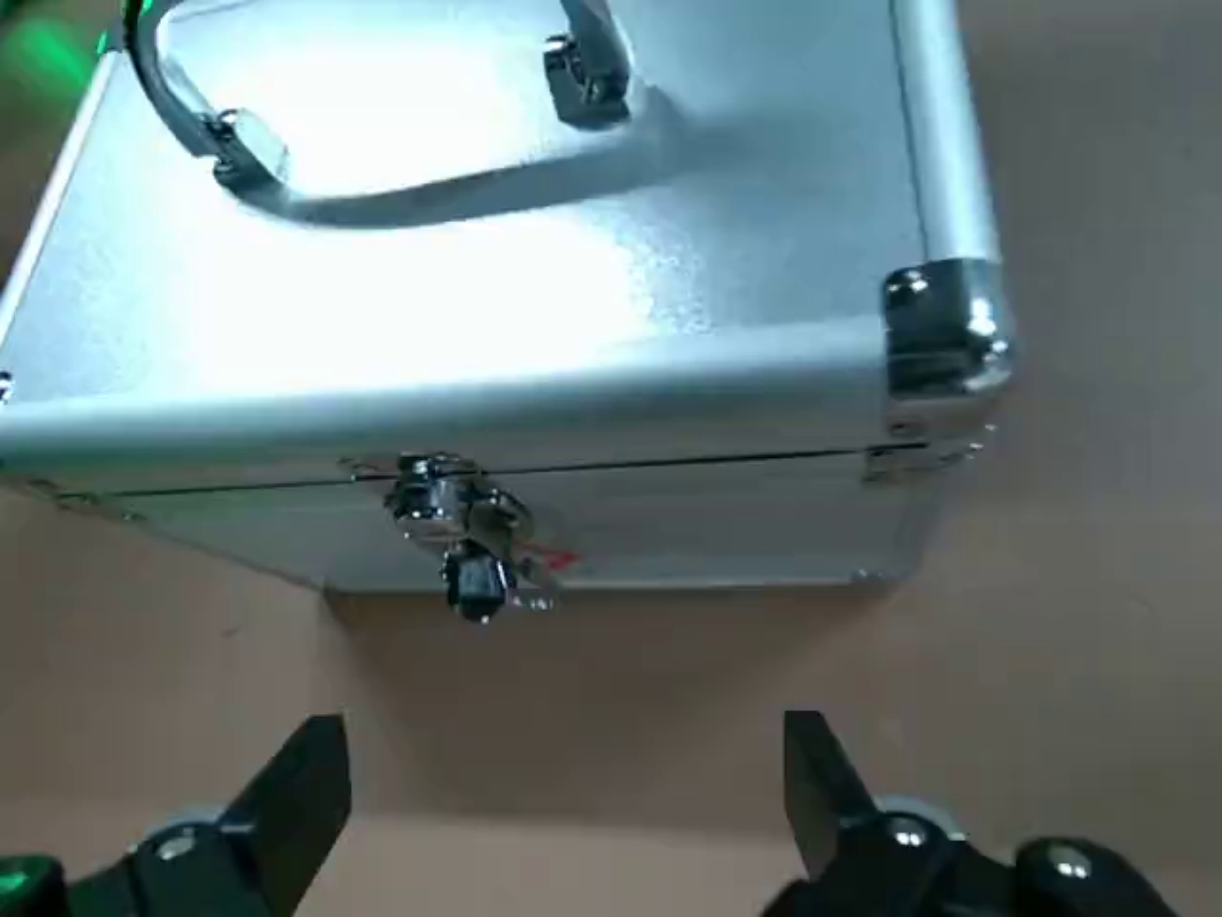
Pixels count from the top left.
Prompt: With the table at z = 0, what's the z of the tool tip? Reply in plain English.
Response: To bring its tips level with the table, the hand must descend 11.4 cm.

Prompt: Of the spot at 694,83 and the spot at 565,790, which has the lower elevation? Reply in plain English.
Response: Of the spot at 694,83 and the spot at 565,790, the spot at 565,790 is lower.

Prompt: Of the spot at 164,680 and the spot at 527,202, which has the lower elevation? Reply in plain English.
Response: Of the spot at 164,680 and the spot at 527,202, the spot at 164,680 is lower.

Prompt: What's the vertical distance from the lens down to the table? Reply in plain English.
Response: The camera is 27.1 cm above the table.

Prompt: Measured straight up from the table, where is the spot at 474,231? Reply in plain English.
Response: Relative to the table, the height of the spot at 474,231 is 15.2 cm.

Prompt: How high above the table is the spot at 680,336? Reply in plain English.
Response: Relative to the table, the height of the spot at 680,336 is 15.1 cm.

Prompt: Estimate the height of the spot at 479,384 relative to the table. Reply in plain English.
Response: Measured up from the table, the spot at 479,384 is at 15.0 cm.

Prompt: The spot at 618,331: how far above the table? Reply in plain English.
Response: The spot at 618,331 is 15.1 cm above the table.

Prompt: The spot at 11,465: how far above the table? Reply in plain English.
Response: The spot at 11,465 is 14.9 cm above the table.

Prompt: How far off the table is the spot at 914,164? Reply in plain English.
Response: Relative to the table, the height of the spot at 914,164 is 15.2 cm.

